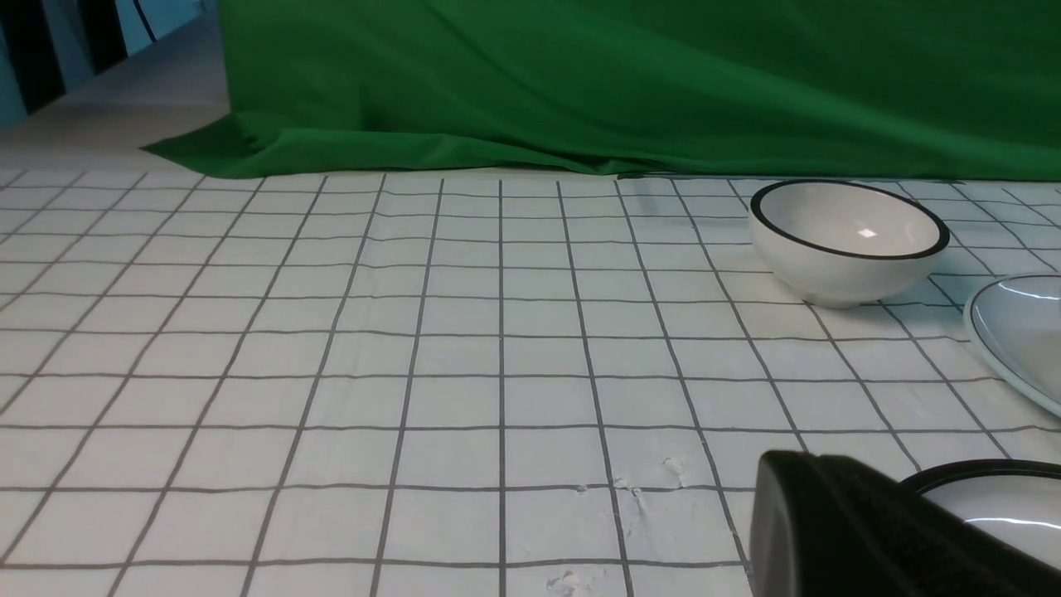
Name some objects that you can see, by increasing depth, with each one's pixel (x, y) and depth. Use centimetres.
1. white plate: [1017, 503], 31.0 cm
2. white bowl: [1014, 322], 43.9 cm
3. white bowl: [836, 245], 48.9 cm
4. green cloth: [934, 89], 62.2 cm

